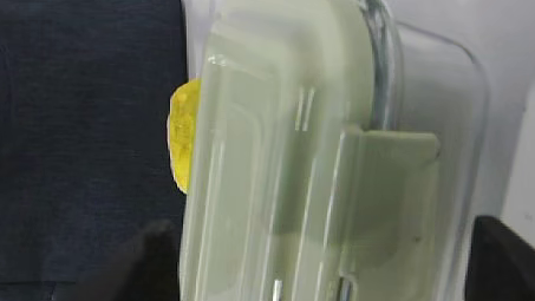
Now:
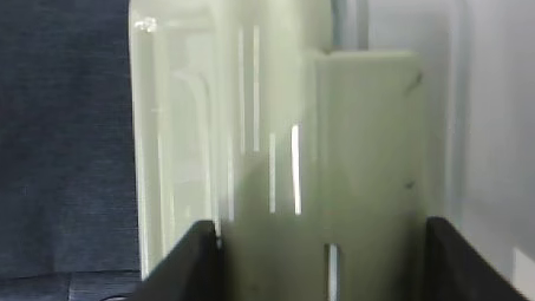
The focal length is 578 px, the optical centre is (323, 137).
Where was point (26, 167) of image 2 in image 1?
[28, 178]
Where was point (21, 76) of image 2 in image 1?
[34, 95]
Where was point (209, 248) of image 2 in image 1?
on the gripper
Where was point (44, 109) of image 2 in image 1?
[51, 126]
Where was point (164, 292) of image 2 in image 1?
on the gripper
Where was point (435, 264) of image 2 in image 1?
on the gripper
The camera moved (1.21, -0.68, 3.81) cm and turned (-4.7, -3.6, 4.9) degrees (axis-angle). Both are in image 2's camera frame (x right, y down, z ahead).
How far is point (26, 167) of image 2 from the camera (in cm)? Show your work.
Same point in image 1: (28, 178)
Lens distortion: small
Corrected for the turn = (28, 178) rotated by (4.7, 3.6, -4.9) degrees = (76, 153)
Parallax in x = 76 − 26 = 50 px
Pixels from centre = 76 − 323 = -247 px
Depth = (focal length × move right − pixels from centre × move ahead) / parallax = (578 × 1.21 − (-247) × 3.81) / 50 = (699.38 − (-941.07)) / 50 = 1640.45 / 50 = 32.8 cm
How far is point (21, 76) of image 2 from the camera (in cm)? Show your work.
Same point in image 1: (34, 95)
Lens distortion: small
Corrected for the turn = (34, 95) rotated by (4.7, 3.6, -4.9) degrees = (72, 72)
Parallax in x = 72 − 21 = 51 px
Pixels from centre = 72 − 323 = -251 px
Depth = (focal length × move right − pixels from centre × move ahead) / parallax = (578 × 1.21 − (-251) × 3.81) / 51 = (699.38 − (-956.31)) / 51 = 1655.69 / 51 = 32.5 cm
